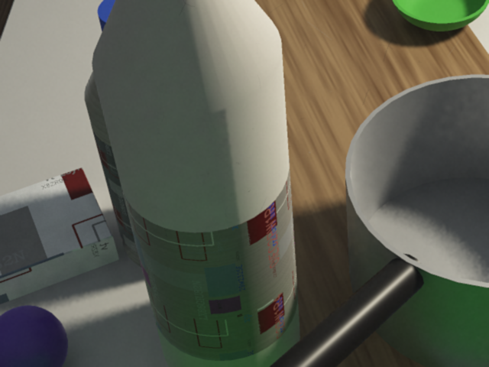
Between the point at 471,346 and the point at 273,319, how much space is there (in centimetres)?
11.6

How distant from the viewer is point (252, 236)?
1.620 ft

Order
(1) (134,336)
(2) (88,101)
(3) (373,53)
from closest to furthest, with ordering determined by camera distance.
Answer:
(2) (88,101)
(1) (134,336)
(3) (373,53)

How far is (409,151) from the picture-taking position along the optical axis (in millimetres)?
664

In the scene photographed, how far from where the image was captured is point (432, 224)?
0.668m

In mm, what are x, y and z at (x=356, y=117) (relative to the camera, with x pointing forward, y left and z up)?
(750, -85, 50)

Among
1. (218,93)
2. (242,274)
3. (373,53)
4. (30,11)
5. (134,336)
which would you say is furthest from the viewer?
(30,11)

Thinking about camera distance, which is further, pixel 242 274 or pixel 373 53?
pixel 373 53

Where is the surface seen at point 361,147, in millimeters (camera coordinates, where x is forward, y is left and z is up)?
(612, -72, 22)

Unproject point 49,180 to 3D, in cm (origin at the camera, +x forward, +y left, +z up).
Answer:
(69.4, 13.8, 0.2)

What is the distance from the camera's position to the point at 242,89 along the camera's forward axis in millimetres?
427

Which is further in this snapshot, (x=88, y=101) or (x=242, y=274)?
(x=88, y=101)

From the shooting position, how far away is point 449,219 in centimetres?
66.9

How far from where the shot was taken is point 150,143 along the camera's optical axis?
44.0cm

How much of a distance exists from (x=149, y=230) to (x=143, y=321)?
0.518 feet

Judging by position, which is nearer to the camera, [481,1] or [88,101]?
[88,101]

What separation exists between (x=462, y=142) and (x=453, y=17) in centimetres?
18.4

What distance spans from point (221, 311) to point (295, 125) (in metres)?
0.252

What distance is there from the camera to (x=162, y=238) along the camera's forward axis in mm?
492

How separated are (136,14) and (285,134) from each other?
105 mm

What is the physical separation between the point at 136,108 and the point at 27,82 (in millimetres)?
406

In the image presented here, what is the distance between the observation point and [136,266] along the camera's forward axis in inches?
26.34

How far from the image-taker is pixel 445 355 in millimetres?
579
